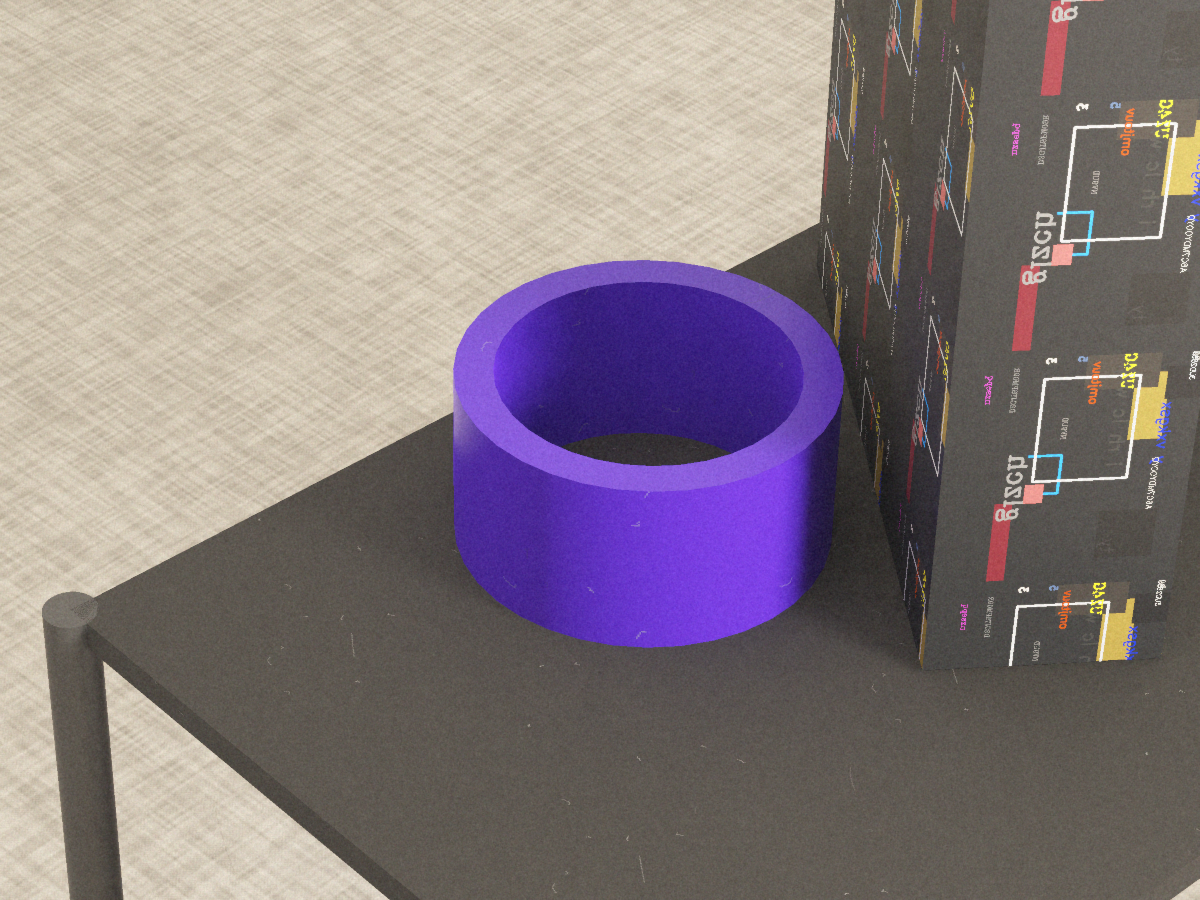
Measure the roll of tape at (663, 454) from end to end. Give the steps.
Physical size: about 9.3 cm
Opposite edges: (454, 441), (836, 465)
Size in pixels = sqrt((836 - 454)^2 + (465 - 441)^2) = 383 px
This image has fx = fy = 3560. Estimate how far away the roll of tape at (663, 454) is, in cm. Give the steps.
Distance from the camera = focal length * physical size / size in pixels = 3560 * 9.3 / 383 = 86.4 cm
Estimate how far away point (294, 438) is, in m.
1.439
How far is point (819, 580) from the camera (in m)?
0.883
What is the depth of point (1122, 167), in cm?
77.2
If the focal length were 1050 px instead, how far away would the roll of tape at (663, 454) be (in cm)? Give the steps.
Distance from the camera = focal length * physical size / size in pixels = 1050 * 9.3 / 383 = 25.5 cm
